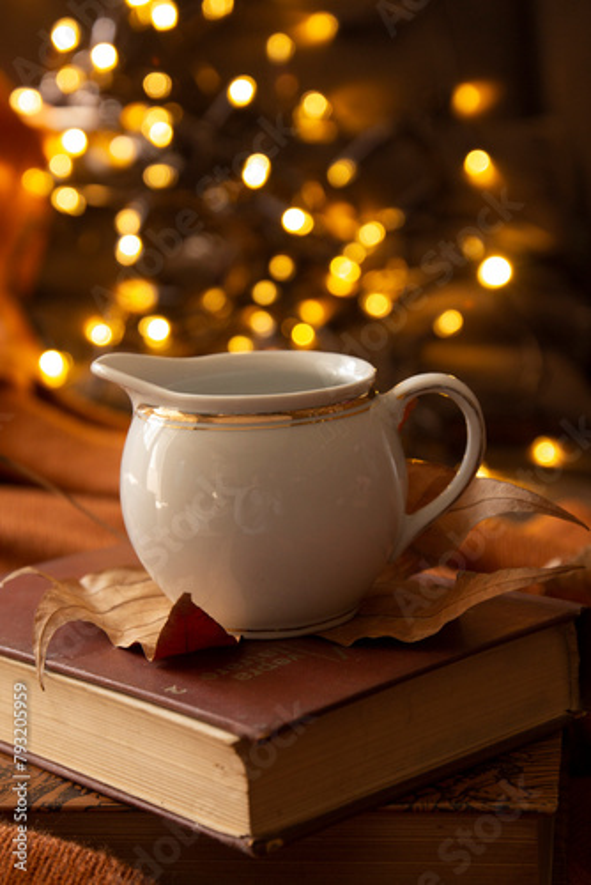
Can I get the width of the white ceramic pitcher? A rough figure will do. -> 0.11 metres.
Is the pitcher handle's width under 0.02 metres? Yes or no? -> No.
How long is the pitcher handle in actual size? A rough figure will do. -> 0.07 metres.
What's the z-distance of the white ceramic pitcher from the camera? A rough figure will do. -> 0.55 metres.
